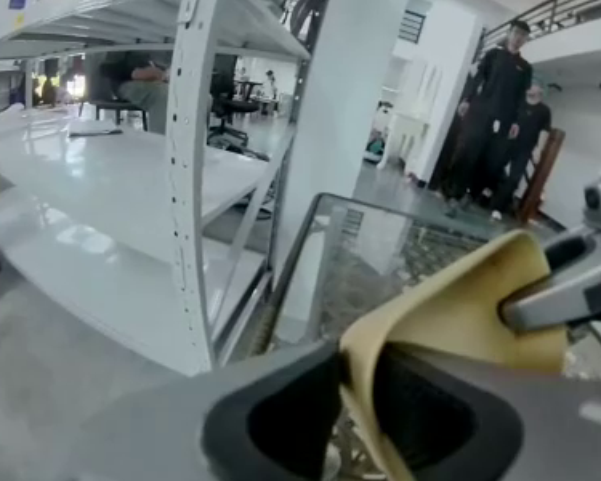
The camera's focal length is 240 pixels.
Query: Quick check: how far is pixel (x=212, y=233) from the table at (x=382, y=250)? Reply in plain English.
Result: Straight line: 89.0 cm.
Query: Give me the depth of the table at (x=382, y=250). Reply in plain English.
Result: Close to 44.1 cm.
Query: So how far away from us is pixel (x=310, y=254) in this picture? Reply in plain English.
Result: Approximately 39.0 cm.
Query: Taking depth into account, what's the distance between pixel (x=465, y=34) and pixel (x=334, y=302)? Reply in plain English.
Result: My estimate is 308.9 cm.
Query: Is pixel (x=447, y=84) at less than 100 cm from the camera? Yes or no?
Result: no
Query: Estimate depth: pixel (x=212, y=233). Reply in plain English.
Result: Estimated at 112.6 cm.
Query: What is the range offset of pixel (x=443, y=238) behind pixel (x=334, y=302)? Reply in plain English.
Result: Around 22.1 cm, I think.
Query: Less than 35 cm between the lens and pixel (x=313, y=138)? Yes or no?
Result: no
